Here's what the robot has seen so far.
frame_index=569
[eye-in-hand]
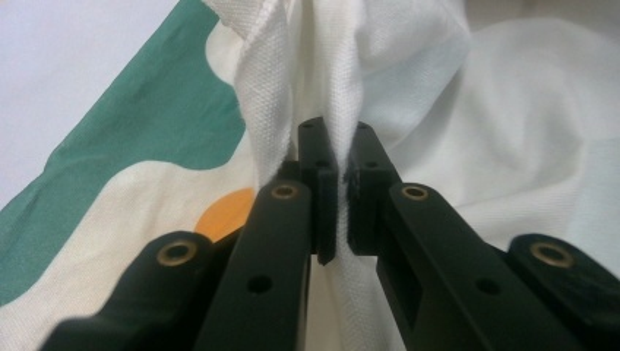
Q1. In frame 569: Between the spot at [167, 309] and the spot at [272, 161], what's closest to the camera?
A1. the spot at [167, 309]

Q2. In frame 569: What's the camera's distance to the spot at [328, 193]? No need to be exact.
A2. around 0.09 m

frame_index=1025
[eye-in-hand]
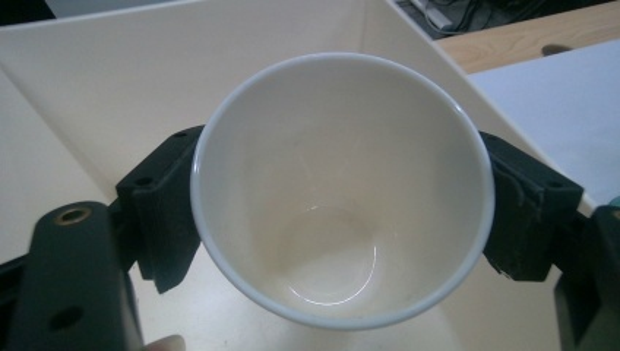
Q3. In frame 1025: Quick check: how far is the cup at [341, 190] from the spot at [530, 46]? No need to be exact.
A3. around 0.45 m

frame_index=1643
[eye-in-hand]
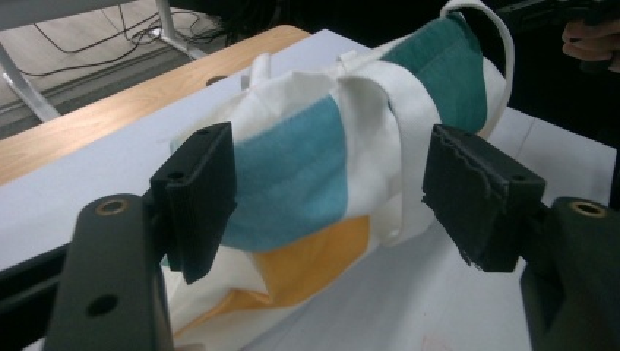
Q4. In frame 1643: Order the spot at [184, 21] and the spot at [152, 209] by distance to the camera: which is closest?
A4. the spot at [152, 209]

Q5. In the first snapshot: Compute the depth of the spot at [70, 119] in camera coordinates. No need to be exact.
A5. around 0.20 m

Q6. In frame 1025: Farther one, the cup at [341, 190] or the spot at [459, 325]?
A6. the spot at [459, 325]

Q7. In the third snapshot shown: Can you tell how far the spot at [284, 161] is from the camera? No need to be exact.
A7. around 0.15 m

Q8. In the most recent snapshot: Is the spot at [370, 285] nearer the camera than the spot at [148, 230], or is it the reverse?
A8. the spot at [148, 230]

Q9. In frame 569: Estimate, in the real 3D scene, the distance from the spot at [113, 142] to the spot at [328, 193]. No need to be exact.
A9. around 0.17 m

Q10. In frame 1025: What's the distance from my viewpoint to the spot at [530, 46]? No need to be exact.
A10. around 0.44 m

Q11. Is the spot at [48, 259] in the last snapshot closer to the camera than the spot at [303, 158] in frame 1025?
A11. yes

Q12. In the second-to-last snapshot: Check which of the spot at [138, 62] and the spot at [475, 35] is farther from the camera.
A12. the spot at [475, 35]

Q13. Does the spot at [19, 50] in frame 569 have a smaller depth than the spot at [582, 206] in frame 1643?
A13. no

